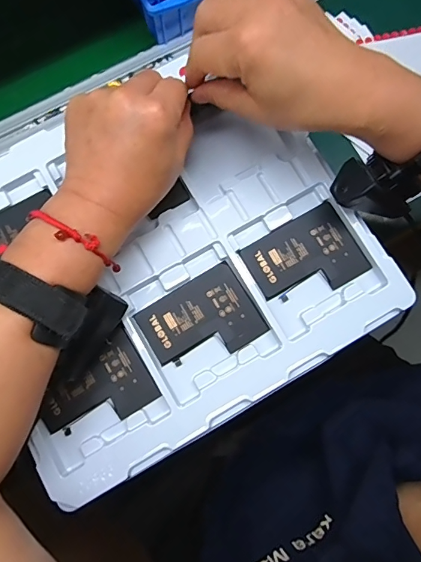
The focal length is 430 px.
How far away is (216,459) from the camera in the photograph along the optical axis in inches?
20.36

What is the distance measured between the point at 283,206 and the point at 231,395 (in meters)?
0.16

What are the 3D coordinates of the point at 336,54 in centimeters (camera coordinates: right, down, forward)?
(7.7, -13.8, 26.0)

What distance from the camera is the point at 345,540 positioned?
192 millimetres

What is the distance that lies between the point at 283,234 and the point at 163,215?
0.10 metres

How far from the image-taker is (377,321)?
34.0cm

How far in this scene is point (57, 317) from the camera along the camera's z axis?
0.25 metres

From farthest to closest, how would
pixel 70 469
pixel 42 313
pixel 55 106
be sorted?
pixel 55 106 → pixel 70 469 → pixel 42 313

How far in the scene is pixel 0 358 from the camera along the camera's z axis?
0.767ft

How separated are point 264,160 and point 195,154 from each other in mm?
59

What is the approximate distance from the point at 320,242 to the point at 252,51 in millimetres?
164

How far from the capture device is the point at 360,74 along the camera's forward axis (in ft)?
0.87

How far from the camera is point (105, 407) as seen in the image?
336mm

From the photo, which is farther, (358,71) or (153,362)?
(153,362)

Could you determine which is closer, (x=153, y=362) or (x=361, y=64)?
(x=361, y=64)

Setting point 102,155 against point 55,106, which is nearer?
point 102,155

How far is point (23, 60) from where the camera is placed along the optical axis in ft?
1.92

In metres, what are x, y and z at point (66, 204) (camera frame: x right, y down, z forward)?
(-0.092, -0.049, 0.272)

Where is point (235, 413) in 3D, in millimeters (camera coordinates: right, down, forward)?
(20, 102, 328)

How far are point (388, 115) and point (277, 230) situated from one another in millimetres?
122

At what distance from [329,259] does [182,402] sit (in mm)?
167

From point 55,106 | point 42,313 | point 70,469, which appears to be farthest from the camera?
point 55,106

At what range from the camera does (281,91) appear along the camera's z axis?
26.1cm
